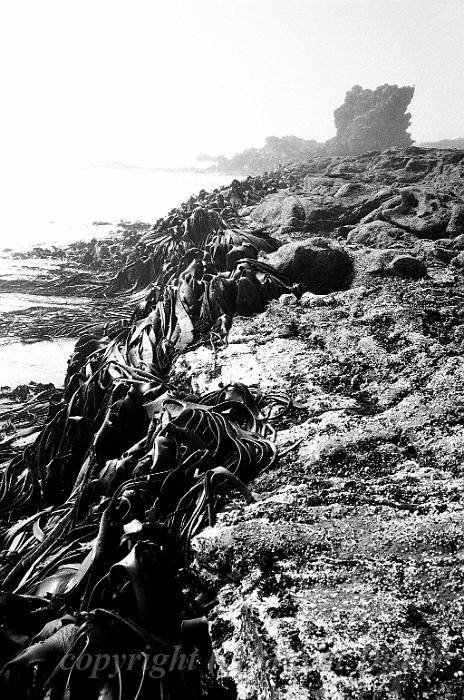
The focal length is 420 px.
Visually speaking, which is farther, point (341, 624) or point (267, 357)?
point (267, 357)

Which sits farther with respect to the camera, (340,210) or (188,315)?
(340,210)

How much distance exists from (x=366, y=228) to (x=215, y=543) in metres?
3.81

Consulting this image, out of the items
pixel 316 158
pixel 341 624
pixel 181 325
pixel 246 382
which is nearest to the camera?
pixel 341 624

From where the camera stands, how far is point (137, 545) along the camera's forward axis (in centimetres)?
140

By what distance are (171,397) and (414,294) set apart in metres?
1.78

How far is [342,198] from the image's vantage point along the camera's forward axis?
18.8 feet

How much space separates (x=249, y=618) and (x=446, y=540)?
1.99 ft

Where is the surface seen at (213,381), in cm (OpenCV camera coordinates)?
(-11, 19, 261)

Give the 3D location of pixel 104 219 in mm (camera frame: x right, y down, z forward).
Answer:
(-3170, -3244, 10516)

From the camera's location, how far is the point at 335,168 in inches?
390

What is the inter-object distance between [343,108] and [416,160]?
74.6 ft

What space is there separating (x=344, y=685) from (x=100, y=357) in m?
2.61

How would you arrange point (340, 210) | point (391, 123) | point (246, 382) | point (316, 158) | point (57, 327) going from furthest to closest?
1. point (391, 123)
2. point (316, 158)
3. point (340, 210)
4. point (57, 327)
5. point (246, 382)

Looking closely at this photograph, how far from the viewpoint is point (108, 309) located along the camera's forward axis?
16.7 ft

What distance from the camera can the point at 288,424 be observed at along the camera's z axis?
2062mm

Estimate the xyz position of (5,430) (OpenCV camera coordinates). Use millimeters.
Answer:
(-1517, 539, 2832)

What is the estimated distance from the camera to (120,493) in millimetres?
1729

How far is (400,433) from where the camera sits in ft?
5.83

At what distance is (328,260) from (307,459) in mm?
2291

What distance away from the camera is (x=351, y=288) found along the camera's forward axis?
3352 millimetres

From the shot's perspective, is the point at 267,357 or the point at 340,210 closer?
the point at 267,357

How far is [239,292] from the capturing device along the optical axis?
3.42 meters
